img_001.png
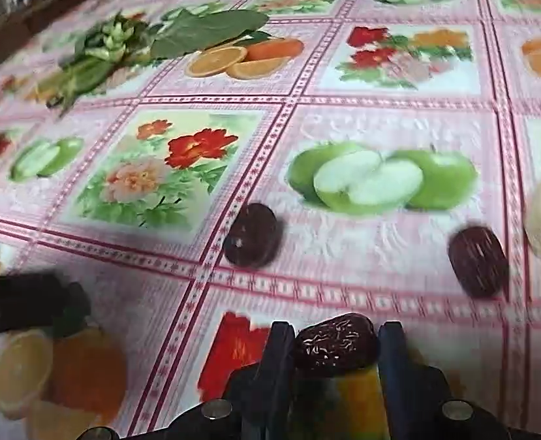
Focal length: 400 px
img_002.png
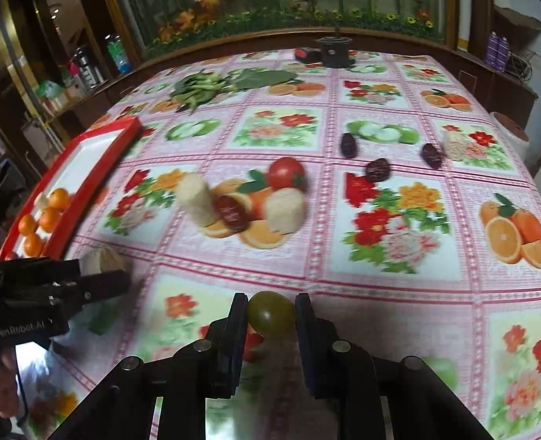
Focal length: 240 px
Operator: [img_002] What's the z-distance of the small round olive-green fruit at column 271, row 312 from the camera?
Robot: Around 10.5cm
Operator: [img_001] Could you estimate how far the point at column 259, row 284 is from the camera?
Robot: Around 15.4cm
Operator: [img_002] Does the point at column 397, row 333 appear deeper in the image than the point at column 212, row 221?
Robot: No
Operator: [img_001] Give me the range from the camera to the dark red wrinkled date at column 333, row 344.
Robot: Around 12.0cm
